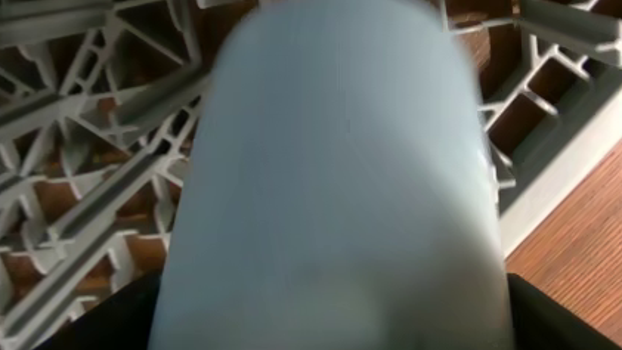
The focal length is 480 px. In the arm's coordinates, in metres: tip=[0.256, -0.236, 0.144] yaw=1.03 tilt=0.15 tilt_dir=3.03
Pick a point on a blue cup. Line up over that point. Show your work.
Blue cup: at (328, 180)
Going straight down, the gripper lands at: (352, 105)
Gap right in the picture ≈ 0.001 m
Gap up in the picture ≈ 0.028 m (measured parallel to the ground, though from here the point appears below the landing spot)
Picture right, in the arm's axes = (cos(yaw), sin(yaw)) = (cos(1.03), sin(1.03)) = (0.515, 0.857)
Picture up, in the arm's axes = (-sin(yaw), cos(yaw)) = (-0.857, 0.515)
Move = gap right × picture right + gap up × picture up = 0.001 × (0.515, 0.857) + 0.028 × (-0.857, 0.515) = (-0.023, 0.015) m
Target = tip + move = (0.256, -0.236) + (-0.023, 0.015) = (0.233, -0.221) m
Length of the move = √((-0.023)² + 0.015²) = 0.027 m
Lined up before the move (within 0.02 m)? 0.027 ≥ 0.02, so no
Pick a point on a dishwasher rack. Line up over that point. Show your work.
Dishwasher rack: at (39, 31)
Going straight down, the gripper lands at: (352, 105)
Gap right in the picture ≈ -0.146 m
Gap up in the picture ≈ 0.036 m
Picture right, in the arm's axes = (cos(yaw), sin(yaw)) = (cos(1.03), sin(1.03)) = (0.515, 0.857)
Picture up, in the arm's axes = (-sin(yaw), cos(yaw)) = (-0.857, 0.515)
Move = gap right × picture right + gap up × picture up = -0.146 × (0.515, 0.857) + 0.036 × (-0.857, 0.515) = (-0.106, -0.107) m
Target = tip + move = (0.256, -0.236) + (-0.106, -0.107) = (0.150, -0.343) m
Length of the move = √((-0.106)² + (-0.107)²) = 0.151 m
Lined up before the move (within 0.02 m)? 0.151 ≥ 0.02, so no
